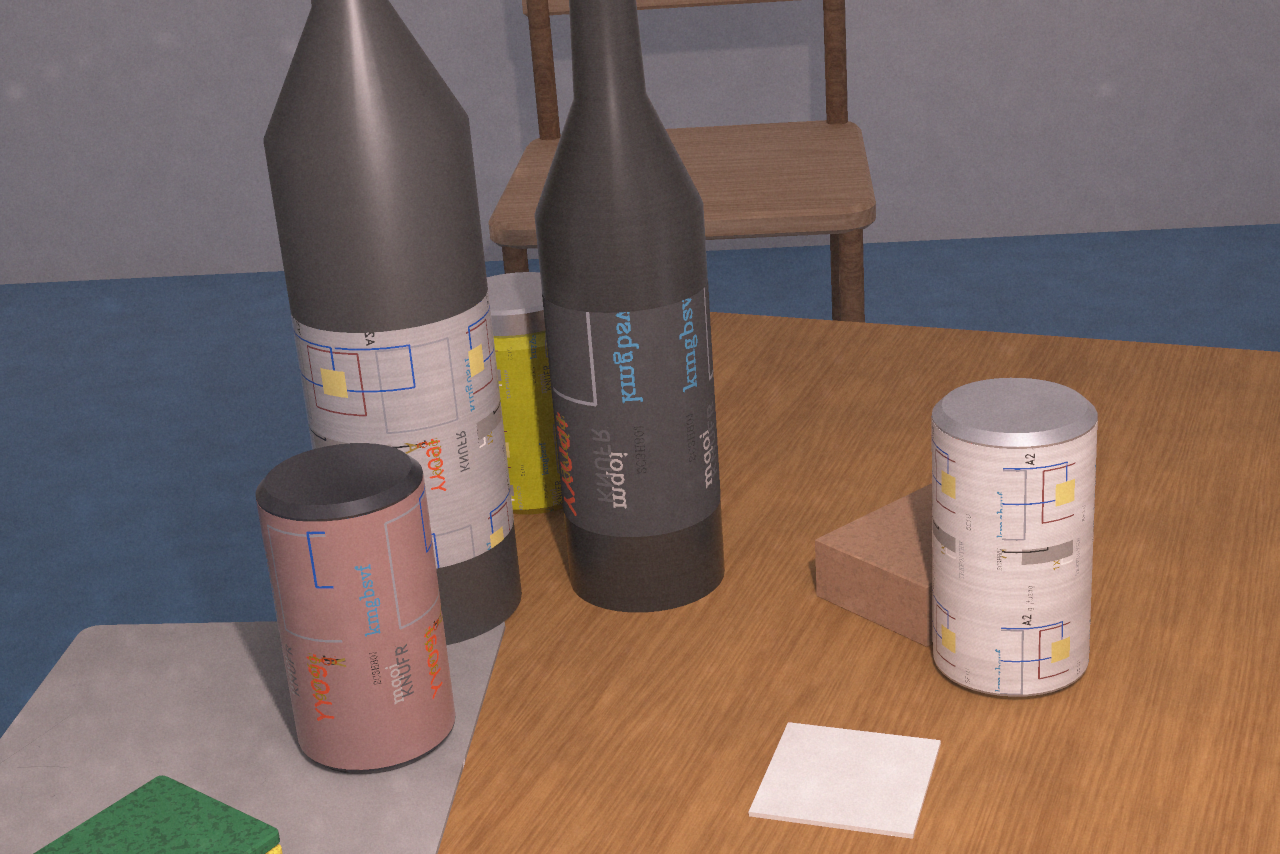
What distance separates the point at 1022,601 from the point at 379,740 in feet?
0.87

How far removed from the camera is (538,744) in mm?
721

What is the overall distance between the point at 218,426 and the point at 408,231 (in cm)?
203.3

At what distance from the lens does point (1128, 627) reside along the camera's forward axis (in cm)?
77.3

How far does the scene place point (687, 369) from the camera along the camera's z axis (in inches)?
30.67

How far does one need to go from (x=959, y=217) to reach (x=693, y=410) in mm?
2565

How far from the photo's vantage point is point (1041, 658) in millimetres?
714

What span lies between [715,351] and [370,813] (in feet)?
1.68

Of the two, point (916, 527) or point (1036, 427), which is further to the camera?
point (916, 527)

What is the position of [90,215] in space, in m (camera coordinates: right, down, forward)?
(-1.070, -0.412, 3.374)

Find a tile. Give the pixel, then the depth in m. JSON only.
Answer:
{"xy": [847, 780], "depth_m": 0.678}

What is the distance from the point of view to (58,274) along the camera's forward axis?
3428 mm

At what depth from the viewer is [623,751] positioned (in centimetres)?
71.2

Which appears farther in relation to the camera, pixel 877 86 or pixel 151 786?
pixel 877 86

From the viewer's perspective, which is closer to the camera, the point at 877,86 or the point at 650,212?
the point at 650,212

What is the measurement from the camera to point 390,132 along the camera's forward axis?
0.71 metres

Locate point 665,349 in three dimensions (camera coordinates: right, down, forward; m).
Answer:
(0.011, -0.034, 0.768)

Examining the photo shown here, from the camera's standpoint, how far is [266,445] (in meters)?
2.59
